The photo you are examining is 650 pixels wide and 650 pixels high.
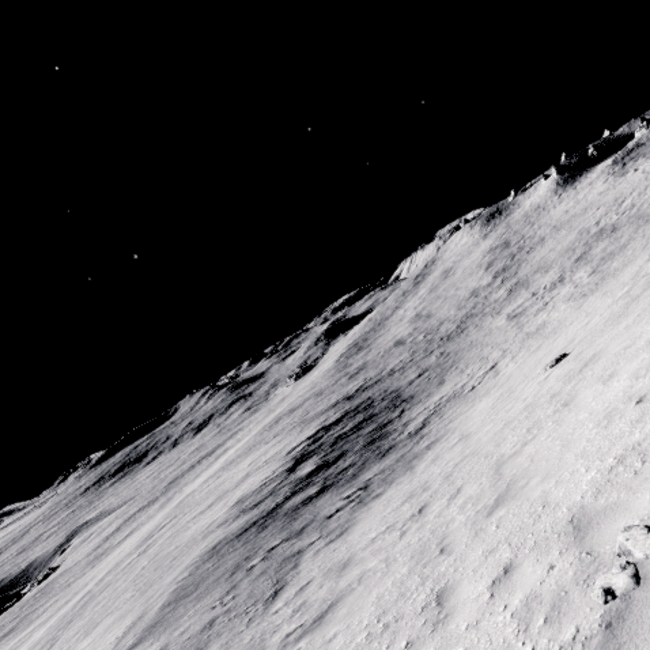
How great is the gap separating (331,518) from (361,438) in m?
9.75

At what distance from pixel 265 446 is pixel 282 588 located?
93.6 ft

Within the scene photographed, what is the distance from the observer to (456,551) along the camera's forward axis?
6909 mm

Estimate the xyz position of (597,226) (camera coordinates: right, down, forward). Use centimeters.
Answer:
(2696, -951, 4282)

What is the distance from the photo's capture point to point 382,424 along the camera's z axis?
2412 centimetres

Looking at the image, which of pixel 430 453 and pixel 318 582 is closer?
pixel 318 582

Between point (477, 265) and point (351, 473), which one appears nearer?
point (351, 473)

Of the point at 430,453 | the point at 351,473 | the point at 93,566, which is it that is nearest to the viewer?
the point at 430,453

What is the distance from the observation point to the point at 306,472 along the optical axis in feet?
71.0

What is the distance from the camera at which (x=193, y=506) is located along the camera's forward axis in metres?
31.5

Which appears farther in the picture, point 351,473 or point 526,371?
point 351,473

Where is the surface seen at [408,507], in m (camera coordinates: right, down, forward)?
(2.14, 4.70, 10.74)

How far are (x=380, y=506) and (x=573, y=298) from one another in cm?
1862

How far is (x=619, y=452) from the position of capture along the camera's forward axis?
6009 mm

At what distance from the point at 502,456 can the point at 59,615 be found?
126 ft

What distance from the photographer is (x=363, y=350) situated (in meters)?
77.0

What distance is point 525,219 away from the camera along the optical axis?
79314 millimetres

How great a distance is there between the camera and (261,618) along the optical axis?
9.45 m

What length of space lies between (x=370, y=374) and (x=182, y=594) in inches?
1341

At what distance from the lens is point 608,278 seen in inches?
869

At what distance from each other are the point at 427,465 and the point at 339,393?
32698 millimetres

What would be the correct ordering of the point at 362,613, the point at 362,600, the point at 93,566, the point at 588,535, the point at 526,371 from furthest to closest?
1. the point at 93,566
2. the point at 526,371
3. the point at 362,600
4. the point at 362,613
5. the point at 588,535

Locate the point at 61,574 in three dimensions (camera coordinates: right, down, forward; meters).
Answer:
(-38.64, 37.02, 62.99)
